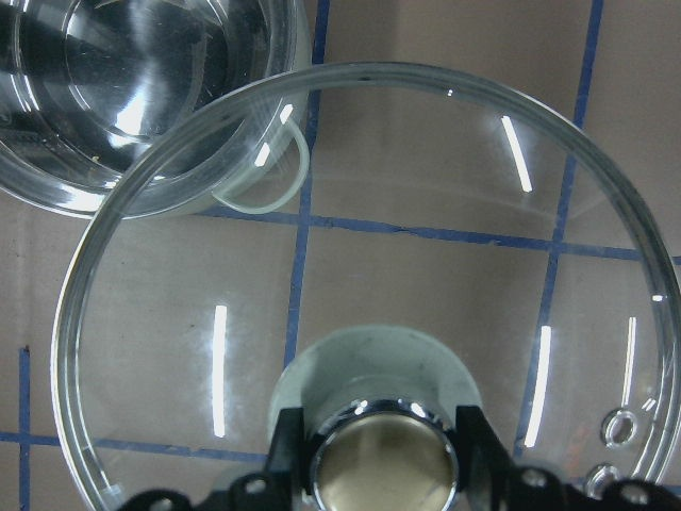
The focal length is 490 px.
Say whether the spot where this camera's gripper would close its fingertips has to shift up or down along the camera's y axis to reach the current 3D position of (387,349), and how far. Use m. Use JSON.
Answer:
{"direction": "up", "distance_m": 0.029}

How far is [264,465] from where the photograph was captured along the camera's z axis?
0.123 metres

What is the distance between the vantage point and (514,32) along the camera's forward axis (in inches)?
16.83

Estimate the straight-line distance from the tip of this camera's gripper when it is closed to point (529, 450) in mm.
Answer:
393

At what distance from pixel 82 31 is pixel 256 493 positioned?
1.292 feet

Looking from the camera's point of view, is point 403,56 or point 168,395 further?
point 168,395

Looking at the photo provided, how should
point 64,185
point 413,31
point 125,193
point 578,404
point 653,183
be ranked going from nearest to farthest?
1. point 125,193
2. point 64,185
3. point 413,31
4. point 653,183
5. point 578,404

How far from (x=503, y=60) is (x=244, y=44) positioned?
22.2 cm

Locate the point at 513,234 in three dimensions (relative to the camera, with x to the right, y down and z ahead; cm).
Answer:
(15.7, -1.9, 45.7)

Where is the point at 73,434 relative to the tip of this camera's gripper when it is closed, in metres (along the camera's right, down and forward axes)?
(-0.110, 0.008, 0.020)

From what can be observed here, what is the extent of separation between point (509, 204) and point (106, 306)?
1.243ft

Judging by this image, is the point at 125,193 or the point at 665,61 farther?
the point at 665,61

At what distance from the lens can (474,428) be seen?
139 millimetres

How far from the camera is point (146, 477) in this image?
18.81 inches

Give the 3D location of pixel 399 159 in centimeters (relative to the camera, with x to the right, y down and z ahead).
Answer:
(5.1, -8.6, 44.1)

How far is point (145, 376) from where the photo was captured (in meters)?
0.465

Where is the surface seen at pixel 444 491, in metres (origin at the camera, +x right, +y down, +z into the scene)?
(0.027, 0.063, 0.132)

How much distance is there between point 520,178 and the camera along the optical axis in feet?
1.466

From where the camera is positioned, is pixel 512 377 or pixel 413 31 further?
pixel 512 377

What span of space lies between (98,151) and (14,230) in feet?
0.402

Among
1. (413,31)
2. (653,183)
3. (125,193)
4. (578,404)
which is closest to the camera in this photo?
(125,193)

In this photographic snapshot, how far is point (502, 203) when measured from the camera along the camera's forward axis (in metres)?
0.451

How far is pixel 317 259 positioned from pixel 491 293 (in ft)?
0.544

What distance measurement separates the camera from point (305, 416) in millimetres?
149

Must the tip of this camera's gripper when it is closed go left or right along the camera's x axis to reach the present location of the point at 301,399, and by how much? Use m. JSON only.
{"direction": "left", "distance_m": 0.024}

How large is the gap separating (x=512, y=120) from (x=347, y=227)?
0.878 ft

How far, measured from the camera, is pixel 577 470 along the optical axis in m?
0.488
